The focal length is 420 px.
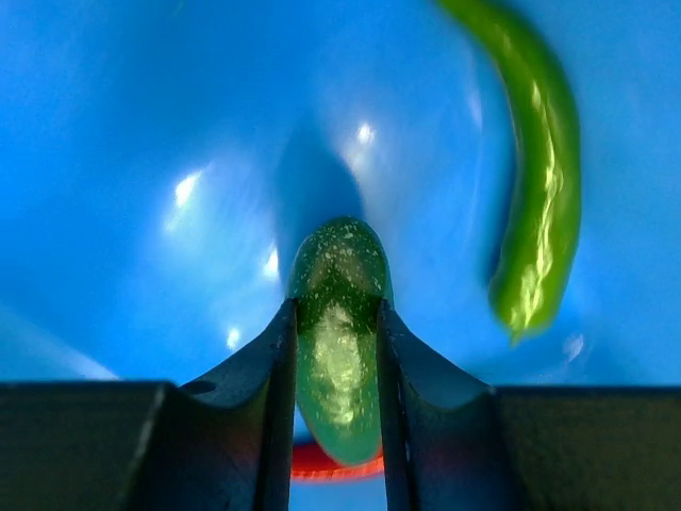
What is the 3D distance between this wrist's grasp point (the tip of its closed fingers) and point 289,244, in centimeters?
4.5

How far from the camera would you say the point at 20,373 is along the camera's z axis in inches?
7.48

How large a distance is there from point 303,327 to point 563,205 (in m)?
0.115

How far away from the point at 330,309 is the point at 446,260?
8.4 centimetres

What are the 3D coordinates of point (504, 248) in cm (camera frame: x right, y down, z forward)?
(7.5, -0.1, 18.9)

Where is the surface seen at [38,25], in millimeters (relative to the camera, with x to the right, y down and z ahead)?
(-90, -67, 125)

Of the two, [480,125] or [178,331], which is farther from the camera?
[178,331]

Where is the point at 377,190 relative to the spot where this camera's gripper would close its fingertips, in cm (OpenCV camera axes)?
(1.7, -4.3, 2.5)

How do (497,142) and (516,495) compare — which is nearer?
(516,495)

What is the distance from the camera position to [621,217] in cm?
19.5

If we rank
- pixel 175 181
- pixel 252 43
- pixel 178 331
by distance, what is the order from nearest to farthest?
pixel 252 43 < pixel 175 181 < pixel 178 331

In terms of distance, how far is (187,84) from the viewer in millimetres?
141

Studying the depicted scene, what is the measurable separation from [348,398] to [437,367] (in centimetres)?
6.6

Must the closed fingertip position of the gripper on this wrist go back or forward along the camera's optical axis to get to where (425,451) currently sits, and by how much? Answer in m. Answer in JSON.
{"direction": "back", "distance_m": 0.090}

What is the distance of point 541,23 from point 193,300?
0.585 feet

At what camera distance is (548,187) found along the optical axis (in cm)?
16.4

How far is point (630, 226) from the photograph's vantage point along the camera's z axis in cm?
19.9

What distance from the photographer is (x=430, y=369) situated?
8.5 cm

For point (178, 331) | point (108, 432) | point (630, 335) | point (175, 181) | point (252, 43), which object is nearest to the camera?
point (108, 432)

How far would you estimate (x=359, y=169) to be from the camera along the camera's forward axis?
0.550 ft

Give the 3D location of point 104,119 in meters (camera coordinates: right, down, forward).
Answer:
(-0.081, -0.045, 0.143)

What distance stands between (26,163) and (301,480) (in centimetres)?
24.3

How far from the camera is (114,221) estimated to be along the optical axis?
0.544ft

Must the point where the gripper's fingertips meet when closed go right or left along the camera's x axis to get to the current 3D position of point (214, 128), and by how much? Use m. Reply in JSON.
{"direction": "left", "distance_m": 0.043}

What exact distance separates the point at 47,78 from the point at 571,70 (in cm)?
18.0

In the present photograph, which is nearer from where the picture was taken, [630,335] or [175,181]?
[175,181]

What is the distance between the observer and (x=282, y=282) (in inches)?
7.72
